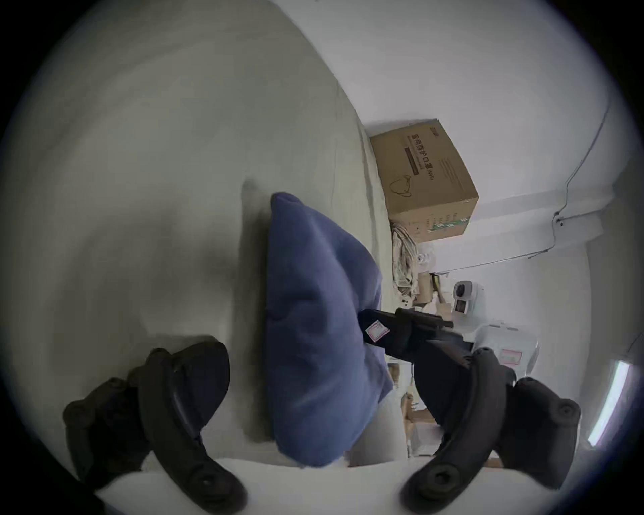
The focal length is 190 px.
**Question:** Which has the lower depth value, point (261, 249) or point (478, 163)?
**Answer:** point (261, 249)

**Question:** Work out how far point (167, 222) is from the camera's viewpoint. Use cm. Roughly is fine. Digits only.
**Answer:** 7

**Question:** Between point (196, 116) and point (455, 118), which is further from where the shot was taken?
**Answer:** point (455, 118)

